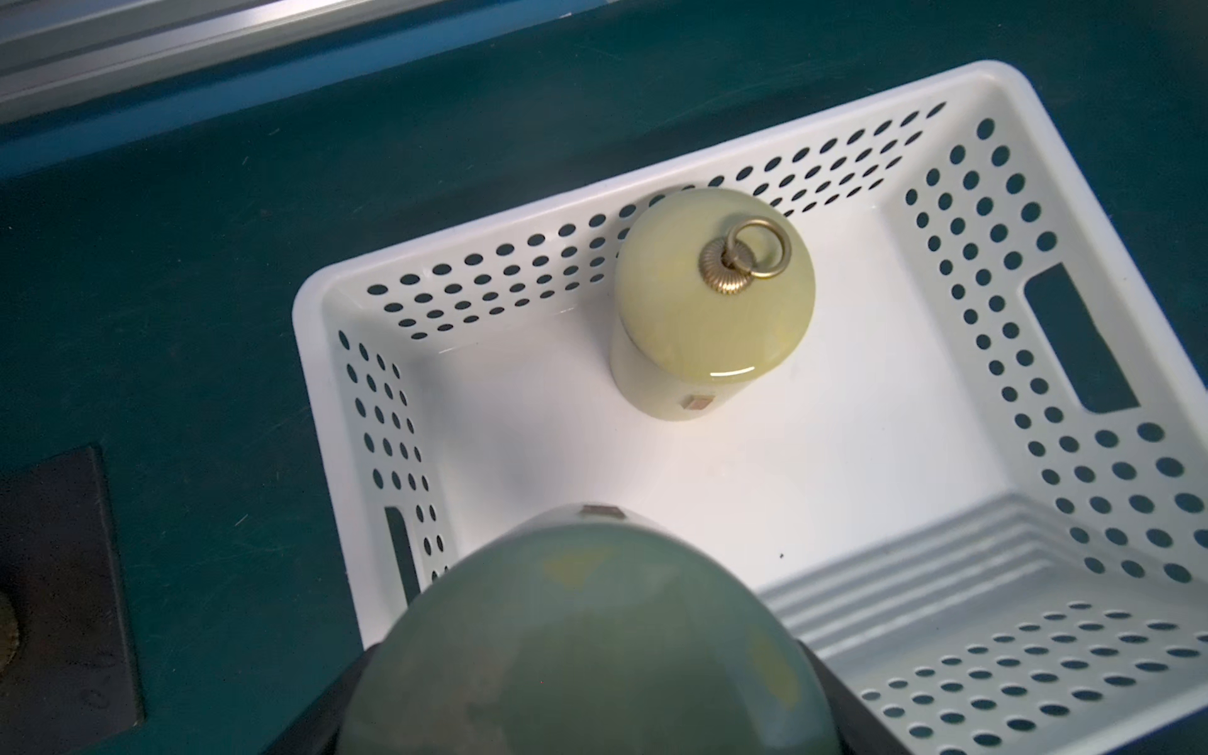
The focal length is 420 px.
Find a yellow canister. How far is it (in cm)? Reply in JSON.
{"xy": [712, 306], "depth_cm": 16.0}
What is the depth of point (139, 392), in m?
0.244
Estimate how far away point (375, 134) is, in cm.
27.6
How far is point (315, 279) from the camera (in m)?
0.173
